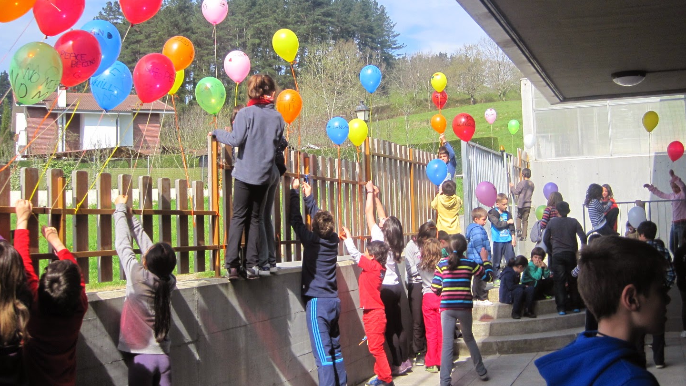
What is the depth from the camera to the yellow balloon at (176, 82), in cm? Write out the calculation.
Opposite edges: (182, 69), (172, 95)
Actual size across the view ≈ 30.3 cm
Size in pixels = √((182 - 172)² + (95 - 69)²) = 28 px
Focal length ≈ 680 px
Distance from the camera = focal length × actual size / size in pixels = 680 × 30.3 / 28 = 735.9 cm
